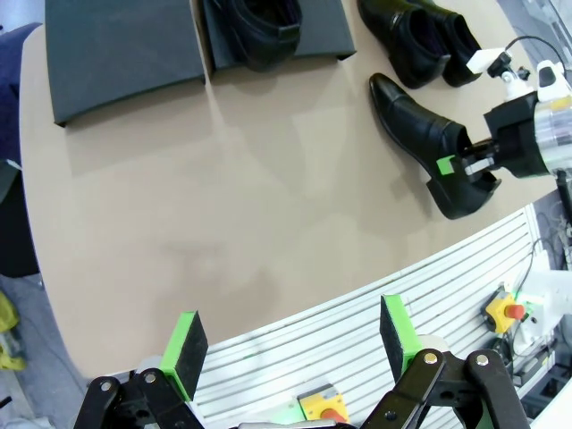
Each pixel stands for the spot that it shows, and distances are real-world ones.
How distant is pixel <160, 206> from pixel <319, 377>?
43.4cm.

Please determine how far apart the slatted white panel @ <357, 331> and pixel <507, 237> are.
49.5cm.

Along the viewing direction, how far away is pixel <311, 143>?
47.8cm.

